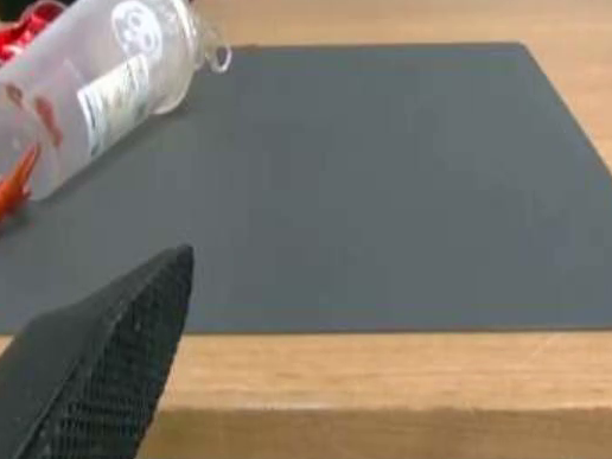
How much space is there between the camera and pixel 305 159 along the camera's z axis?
0.365 metres

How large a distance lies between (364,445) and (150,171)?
0.222 metres

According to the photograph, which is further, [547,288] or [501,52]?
[501,52]

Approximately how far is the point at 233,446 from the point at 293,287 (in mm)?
65

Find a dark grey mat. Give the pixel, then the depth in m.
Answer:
[377,166], 0.345 m

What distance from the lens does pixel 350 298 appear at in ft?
0.814

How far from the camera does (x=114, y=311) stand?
0.090 m

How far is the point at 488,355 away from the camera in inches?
8.30

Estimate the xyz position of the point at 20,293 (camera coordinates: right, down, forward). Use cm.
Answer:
(-12.7, 2.2, 27.8)

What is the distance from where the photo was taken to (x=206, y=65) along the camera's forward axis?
0.540m

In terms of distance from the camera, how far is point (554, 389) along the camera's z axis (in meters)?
0.193

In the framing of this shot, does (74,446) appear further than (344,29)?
No

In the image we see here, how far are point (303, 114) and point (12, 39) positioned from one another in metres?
0.243

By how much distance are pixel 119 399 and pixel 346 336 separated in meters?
0.149

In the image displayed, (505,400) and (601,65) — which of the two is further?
(601,65)

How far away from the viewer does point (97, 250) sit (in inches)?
11.86

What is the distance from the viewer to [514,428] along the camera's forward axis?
19.1cm

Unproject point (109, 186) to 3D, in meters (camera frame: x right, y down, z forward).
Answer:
(-0.114, -0.019, 0.358)
